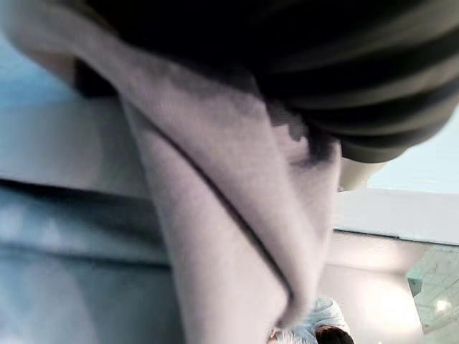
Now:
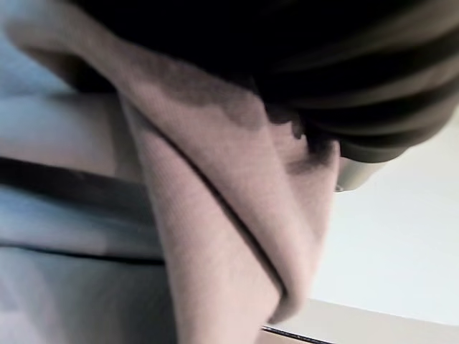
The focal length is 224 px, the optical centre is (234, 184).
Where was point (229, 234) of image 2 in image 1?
moved
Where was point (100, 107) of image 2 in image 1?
moved
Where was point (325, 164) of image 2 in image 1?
moved
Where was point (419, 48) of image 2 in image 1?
on the gripper
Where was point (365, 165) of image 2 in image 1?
on the gripper
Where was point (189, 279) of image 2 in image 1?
moved
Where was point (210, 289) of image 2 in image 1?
moved
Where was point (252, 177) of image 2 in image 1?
moved
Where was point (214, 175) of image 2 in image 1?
moved
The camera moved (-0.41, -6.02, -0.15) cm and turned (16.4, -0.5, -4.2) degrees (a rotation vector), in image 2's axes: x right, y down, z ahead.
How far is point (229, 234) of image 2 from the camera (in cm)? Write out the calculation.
In image 1: it moved, so can't triangulate
Estimated depth ≈ 6.9 cm
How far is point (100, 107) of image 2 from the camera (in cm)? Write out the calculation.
In image 1: it moved, so can't triangulate
Estimated depth ≈ 6.7 cm
